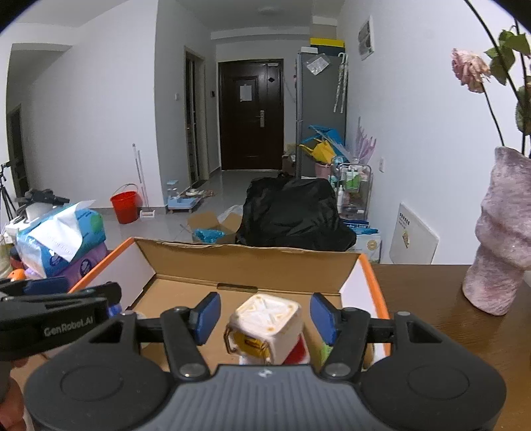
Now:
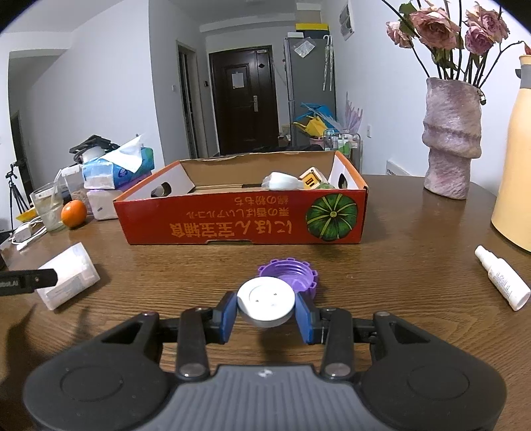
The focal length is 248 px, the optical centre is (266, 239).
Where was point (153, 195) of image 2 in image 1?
hidden
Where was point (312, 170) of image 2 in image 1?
hidden
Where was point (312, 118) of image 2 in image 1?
[319, 142]
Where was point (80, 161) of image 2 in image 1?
[24, 217]
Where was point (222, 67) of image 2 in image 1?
[230, 77]
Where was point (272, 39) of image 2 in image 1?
[284, 53]
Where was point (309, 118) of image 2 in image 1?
[317, 141]
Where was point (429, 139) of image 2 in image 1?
[488, 238]
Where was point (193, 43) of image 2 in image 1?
[203, 50]
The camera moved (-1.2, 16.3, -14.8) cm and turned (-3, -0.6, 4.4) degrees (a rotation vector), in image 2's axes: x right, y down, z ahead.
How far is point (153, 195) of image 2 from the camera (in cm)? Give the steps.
In image 1: hidden, so can't triangulate
Depth by eye ≈ 38.2 cm
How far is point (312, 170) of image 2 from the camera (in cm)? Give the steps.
In image 1: hidden, so can't triangulate
Depth by eye ≈ 38.5 cm
